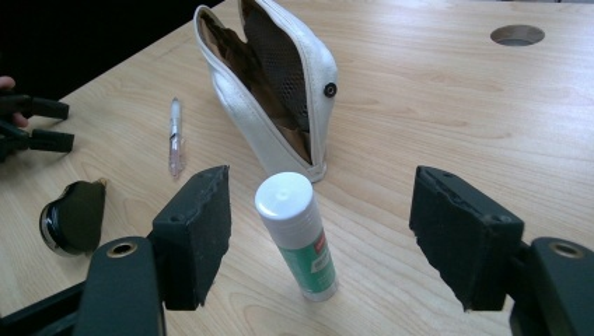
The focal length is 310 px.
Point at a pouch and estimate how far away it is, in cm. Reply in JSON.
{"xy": [273, 70], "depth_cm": 26.5}
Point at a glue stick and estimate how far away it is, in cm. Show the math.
Location: (285, 198)
Opposite edges: (276, 243), (322, 231)
Span in the image = √((322 − 276)² + (243 − 231)²) = 48 px
True span ≈ 2.1 cm
Depth = focal length × true span ÷ span in the image = 310 × 2.1 ÷ 48 = 13.6 cm
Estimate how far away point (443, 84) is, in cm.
30.4
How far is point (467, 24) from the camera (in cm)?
37.2
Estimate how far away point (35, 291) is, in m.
0.244
